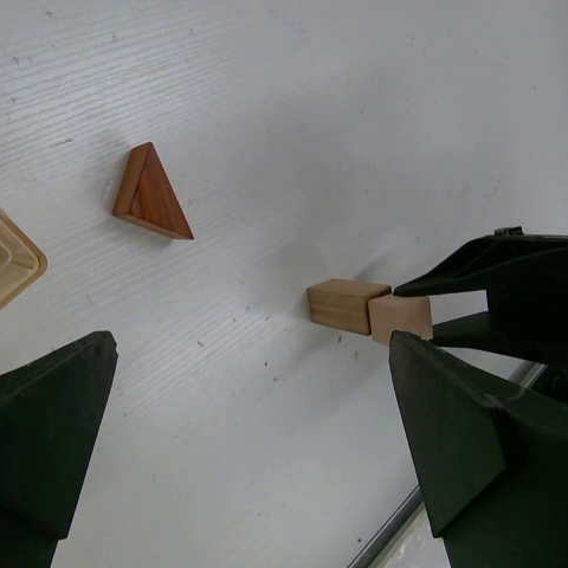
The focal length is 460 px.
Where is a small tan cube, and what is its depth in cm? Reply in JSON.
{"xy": [391, 312], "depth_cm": 30.3}
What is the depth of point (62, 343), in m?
0.26
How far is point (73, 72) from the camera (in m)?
0.25
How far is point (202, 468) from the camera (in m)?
0.33
